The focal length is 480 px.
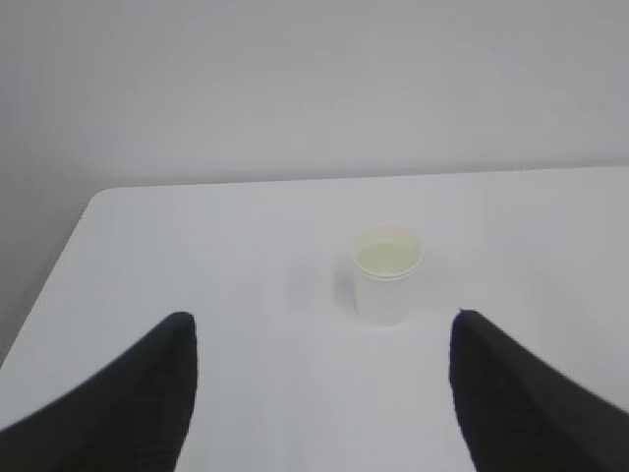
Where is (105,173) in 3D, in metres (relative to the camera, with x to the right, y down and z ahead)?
(-0.315, -0.070, 0.734)

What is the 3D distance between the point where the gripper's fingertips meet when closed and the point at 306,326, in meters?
0.379

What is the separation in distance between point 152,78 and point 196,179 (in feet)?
0.556

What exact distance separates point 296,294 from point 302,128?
26.9 cm

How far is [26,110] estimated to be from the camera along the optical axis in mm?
663

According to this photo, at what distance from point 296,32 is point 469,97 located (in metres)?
0.250

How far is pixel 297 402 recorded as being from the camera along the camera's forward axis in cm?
42.6

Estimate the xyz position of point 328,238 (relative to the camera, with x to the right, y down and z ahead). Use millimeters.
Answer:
(18, 23, 601)

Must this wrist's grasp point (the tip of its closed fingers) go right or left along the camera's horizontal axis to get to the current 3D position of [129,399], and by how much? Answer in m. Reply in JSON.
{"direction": "left", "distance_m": 0.034}

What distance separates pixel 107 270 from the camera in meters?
0.566

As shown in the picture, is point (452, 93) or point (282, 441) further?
point (452, 93)

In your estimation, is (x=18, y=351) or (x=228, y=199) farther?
(x=228, y=199)

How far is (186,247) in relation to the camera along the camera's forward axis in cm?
59.5

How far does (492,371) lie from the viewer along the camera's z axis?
0.093m

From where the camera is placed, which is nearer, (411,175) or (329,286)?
(329,286)

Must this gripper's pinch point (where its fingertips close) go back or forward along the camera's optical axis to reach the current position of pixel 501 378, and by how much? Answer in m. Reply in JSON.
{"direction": "back", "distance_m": 0.031}

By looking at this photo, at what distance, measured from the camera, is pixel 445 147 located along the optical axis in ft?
2.355

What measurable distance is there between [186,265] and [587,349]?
1.401 feet

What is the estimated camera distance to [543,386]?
0.272 ft

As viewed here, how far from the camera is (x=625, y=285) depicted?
0.522m

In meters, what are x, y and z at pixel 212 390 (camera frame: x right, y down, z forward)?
(-0.092, 0.154, 0.438)

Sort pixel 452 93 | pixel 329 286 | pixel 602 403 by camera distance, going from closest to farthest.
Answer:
pixel 602 403 < pixel 329 286 < pixel 452 93

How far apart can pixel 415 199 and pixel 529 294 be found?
0.199 meters

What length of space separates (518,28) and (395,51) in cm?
14.7

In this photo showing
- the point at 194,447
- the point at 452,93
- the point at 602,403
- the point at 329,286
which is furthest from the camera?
the point at 452,93

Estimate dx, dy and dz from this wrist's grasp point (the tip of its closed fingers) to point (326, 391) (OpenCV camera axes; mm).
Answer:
(9, 122, 312)

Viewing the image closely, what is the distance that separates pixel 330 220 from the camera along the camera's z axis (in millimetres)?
629
